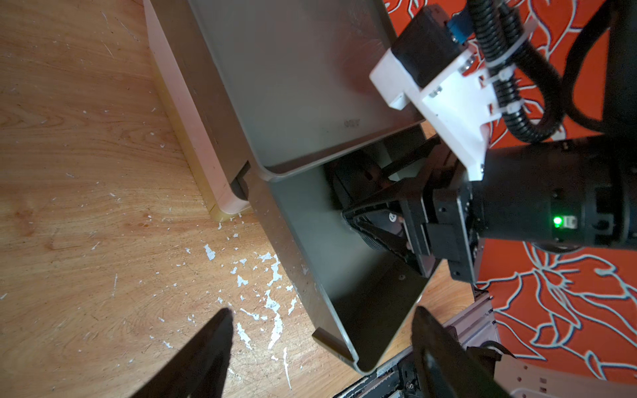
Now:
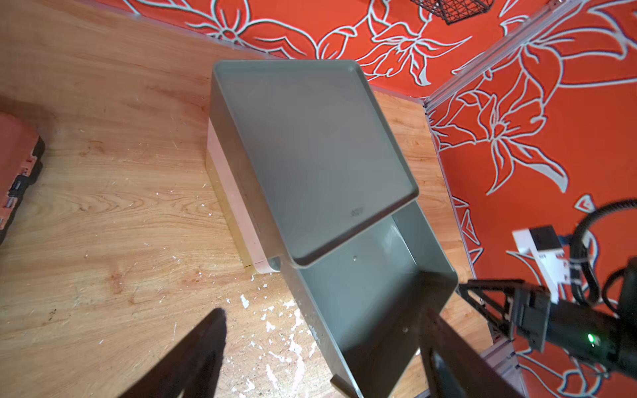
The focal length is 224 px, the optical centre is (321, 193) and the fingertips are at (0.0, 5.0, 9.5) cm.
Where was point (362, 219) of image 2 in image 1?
[357, 135]
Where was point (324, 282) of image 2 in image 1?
[307, 221]
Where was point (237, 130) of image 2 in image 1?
out of view
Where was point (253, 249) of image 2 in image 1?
[214, 178]
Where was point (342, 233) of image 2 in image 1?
[332, 147]
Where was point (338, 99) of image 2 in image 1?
out of view
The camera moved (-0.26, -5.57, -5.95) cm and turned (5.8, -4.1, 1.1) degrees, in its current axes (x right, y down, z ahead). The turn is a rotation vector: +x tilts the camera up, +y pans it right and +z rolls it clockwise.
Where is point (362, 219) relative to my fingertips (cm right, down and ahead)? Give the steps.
In image 1: (357, 135)
Lens distortion: small
Without the rotation = (357, 135) rotated by (-5.8, 4.1, -1.1) degrees = (372, 157)
Disparity in y = 157 - 219 = -62 px
Pixels from centre = 157 - 193 = -36 px
Depth = (focal length × move down - pixels from centre × move ahead) / disparity = (224 × (-5.57) - (-36) × (-5.95)) / (-62) = (-1247.68 - 214.2) / (-62) = -1461.88 / (-62) = 23.6 cm
Right of the camera = (x - centre x) × depth / focal length = (362 - 321) × 23.6 / 224 = 4.3 cm
Down from the camera = (y - centre y) × depth / focal length = (219 - 193) × 23.6 / 224 = 2.7 cm
From the fingertips = (right, down, depth) - fingertips = (4.3, 2.7, 23.6) - (0.0, 5.0, 9.5) = (4.3, -2.3, 14.1) cm
If I closed now, would that point be between the fingertips? no
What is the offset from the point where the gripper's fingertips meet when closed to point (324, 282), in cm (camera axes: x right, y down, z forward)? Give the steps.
In image 1: (307, 221)
Lens distortion: small, but non-square pixels can throw off triangulation
Depth ≈ 26.8 cm
Right of the camera ≈ 0.4 cm
Down from the camera ≈ 10.0 cm
From the fingertips = (right, down, depth) - fingertips = (0.4, 10.0, 26.8) - (0.0, 5.0, 9.5) = (0.4, 5.0, 17.3) cm
If I closed now, would that point be between the fingertips? no
